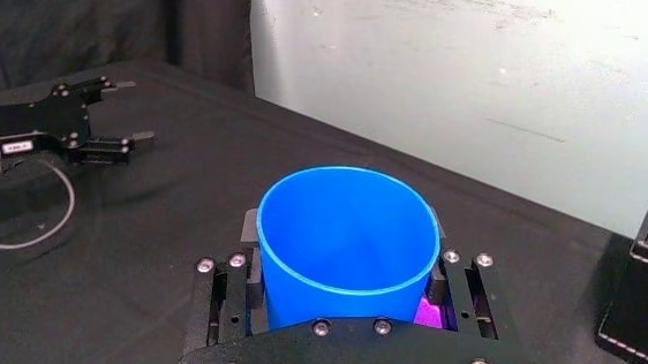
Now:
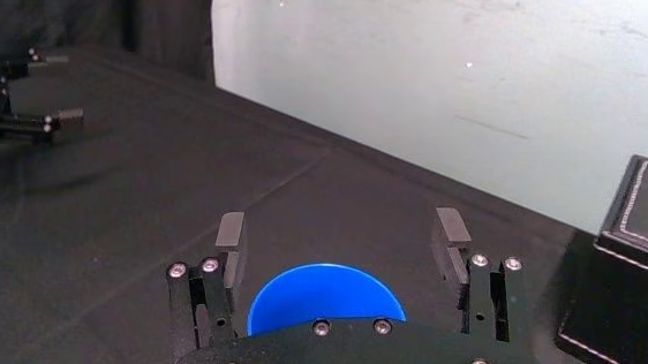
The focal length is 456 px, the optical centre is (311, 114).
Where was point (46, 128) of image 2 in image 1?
[124, 149]
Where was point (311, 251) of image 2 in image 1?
hidden
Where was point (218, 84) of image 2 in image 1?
[258, 93]
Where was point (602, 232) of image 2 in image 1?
[637, 241]
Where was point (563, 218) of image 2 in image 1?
[600, 218]
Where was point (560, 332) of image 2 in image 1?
[599, 332]
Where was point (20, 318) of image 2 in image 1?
[115, 318]
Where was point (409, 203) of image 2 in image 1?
[451, 209]
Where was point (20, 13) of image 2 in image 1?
[75, 33]
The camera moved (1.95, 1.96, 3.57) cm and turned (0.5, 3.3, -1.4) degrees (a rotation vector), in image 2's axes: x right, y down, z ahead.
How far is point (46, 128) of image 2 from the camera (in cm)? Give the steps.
Same point in image 1: (124, 149)
Lens distortion: small
Corrected for the turn = (124, 149) rotated by (-0.5, -3.3, 1.4) degrees = (92, 149)
Disparity in x = 92 - 46 = 46 px
Pixels from centre = 92 - 311 = -219 px
Depth = (focal length * move right - pixels from centre * move ahead) / disparity = (456 * 1.95 - (-219) * 3.57) / 46 = (889.2 - (-781.83)) / 46 = 1671.03 / 46 = 36.3 cm
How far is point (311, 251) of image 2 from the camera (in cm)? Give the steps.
Same point in image 1: hidden, so can't triangulate
Estimated depth ~ 36.8 cm
